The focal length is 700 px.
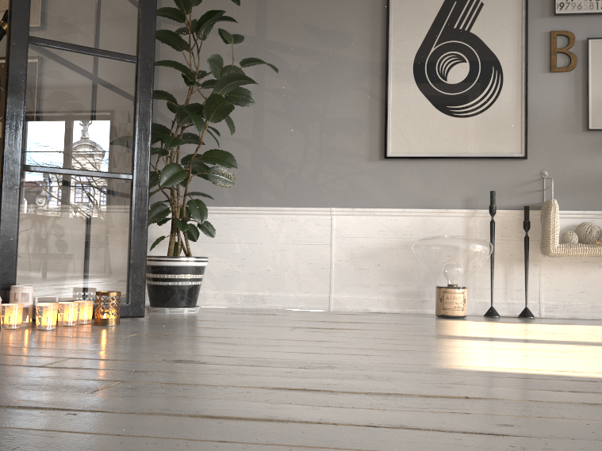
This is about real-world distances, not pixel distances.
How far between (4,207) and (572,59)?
3038mm

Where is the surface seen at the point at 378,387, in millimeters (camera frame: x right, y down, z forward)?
(186, 385, 1673)

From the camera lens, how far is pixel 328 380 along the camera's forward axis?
1.76m

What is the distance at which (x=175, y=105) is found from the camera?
12.4 ft

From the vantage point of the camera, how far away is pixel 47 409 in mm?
1415

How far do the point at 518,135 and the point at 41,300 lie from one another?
8.60ft

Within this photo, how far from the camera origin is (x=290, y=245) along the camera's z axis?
13.6 ft

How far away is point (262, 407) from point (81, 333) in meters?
1.50

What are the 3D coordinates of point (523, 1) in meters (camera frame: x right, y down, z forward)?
(1.28, -1.29, 3.95)

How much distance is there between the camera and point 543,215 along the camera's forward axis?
378 centimetres

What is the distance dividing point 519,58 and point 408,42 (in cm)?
64

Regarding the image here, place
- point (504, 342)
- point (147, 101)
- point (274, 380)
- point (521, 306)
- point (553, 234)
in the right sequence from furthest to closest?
point (521, 306)
point (553, 234)
point (147, 101)
point (504, 342)
point (274, 380)

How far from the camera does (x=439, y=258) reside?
11.7ft

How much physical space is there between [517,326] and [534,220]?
34.2 inches

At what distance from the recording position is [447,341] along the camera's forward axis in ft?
8.68

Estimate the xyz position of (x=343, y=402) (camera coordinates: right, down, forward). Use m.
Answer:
(0.09, 0.38, 1.51)

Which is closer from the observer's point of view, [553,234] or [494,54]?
[553,234]

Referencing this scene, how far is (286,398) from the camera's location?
154 cm

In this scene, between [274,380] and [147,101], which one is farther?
[147,101]

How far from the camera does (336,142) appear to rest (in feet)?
13.6

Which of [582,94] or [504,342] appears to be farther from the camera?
[582,94]

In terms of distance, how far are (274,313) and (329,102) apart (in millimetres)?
1292

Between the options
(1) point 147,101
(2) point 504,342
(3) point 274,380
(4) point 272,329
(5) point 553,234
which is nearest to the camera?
(3) point 274,380
